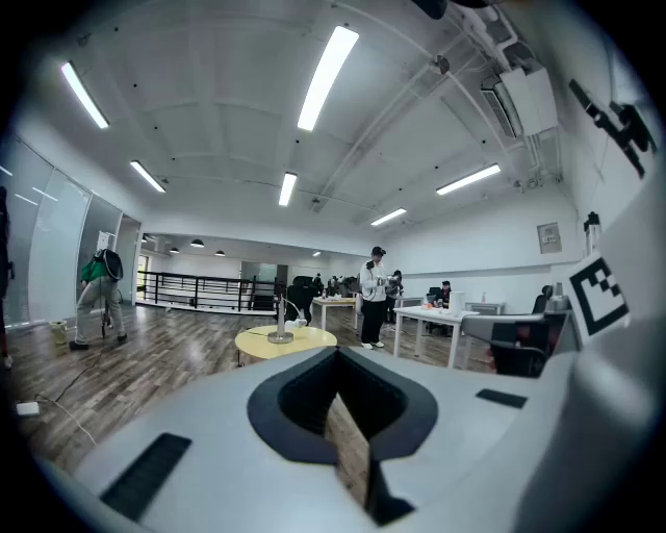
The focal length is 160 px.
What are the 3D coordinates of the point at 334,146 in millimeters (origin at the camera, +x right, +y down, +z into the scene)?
(-17, -2370, 2613)

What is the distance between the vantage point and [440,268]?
12.707 ft

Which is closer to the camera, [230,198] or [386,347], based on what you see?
[386,347]

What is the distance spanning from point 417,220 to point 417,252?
108.7 centimetres

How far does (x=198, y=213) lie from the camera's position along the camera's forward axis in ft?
11.682

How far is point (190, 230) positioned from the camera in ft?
11.452

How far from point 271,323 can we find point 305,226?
3034 mm

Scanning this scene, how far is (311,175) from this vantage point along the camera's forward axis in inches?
137.53

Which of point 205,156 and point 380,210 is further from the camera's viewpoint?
point 380,210

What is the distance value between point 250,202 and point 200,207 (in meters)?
1.512

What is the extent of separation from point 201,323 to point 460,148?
20.292ft

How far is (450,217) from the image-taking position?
3.665m

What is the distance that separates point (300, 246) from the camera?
188.50 inches

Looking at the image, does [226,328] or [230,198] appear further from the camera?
[230,198]

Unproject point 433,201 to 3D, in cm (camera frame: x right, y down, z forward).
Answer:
(259.1, -176.5, 359.5)

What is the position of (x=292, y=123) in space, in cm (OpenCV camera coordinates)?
(-74.4, -253.8, 213.1)

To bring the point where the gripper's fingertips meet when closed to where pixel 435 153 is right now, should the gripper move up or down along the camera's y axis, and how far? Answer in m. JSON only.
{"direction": "up", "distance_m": 2.182}

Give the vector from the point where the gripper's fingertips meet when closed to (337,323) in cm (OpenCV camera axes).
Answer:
(5.3, 145.9, 405.0)

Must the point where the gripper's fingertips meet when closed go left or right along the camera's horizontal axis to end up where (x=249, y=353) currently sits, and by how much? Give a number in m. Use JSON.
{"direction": "left", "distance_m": 0.408}

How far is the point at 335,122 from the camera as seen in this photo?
206.3 cm

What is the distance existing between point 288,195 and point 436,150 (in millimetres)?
3015

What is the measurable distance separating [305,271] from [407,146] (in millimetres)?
5124

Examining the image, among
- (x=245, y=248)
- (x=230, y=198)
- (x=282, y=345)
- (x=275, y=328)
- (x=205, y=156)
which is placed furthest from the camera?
(x=245, y=248)

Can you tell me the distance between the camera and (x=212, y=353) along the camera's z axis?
5.467ft

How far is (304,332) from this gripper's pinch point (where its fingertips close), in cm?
104.9

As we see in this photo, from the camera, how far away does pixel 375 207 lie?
14.583ft

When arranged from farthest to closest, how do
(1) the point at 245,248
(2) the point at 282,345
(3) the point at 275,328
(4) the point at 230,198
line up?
(1) the point at 245,248
(4) the point at 230,198
(3) the point at 275,328
(2) the point at 282,345
